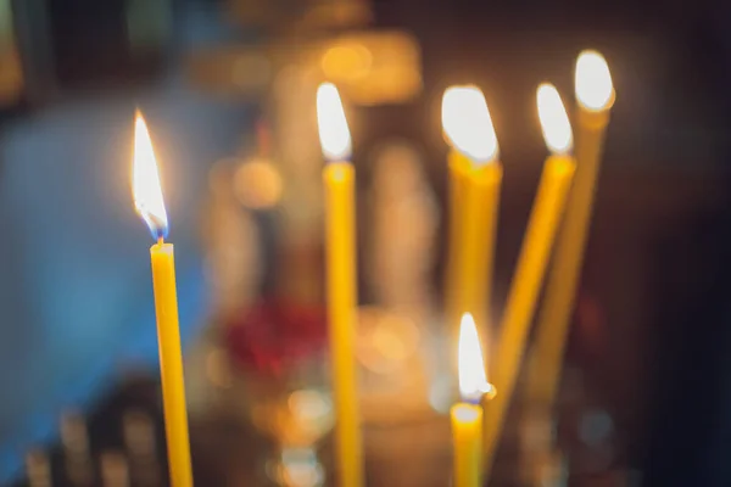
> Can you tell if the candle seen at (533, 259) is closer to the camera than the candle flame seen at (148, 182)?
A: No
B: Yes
A
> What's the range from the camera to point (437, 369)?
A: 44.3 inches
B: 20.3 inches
B
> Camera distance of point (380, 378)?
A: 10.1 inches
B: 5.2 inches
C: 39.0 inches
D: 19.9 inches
D
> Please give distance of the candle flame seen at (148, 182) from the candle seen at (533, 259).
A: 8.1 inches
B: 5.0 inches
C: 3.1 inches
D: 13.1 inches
B
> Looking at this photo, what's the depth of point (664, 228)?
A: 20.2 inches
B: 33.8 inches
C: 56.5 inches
A
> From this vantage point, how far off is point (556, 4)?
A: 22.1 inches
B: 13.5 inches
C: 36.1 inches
A
